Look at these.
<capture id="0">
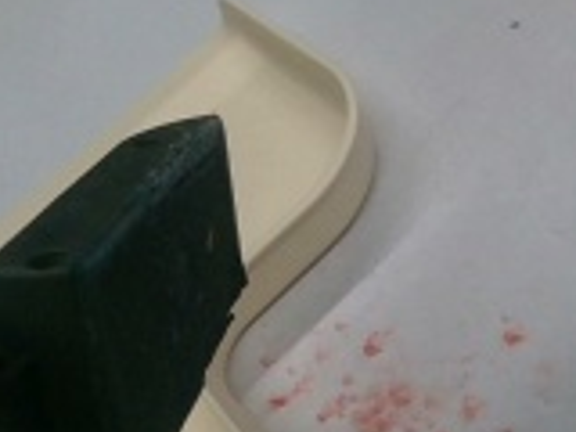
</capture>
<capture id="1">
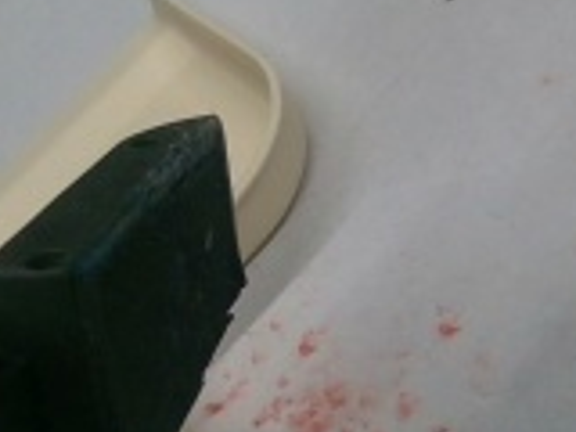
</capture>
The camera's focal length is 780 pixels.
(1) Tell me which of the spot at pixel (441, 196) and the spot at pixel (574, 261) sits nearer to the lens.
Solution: The spot at pixel (574, 261)
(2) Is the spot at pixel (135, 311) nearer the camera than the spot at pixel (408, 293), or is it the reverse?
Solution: The spot at pixel (135, 311)
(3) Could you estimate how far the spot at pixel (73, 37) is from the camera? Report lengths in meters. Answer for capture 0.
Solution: 0.311 m
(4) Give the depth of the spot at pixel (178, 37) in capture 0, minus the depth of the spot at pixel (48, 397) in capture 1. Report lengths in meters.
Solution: 0.199 m
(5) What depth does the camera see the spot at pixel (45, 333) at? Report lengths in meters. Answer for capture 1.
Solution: 0.081 m
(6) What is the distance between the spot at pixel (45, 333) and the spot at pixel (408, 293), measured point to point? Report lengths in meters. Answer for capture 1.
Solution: 0.099 m
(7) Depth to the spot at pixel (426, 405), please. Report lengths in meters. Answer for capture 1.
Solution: 0.152 m
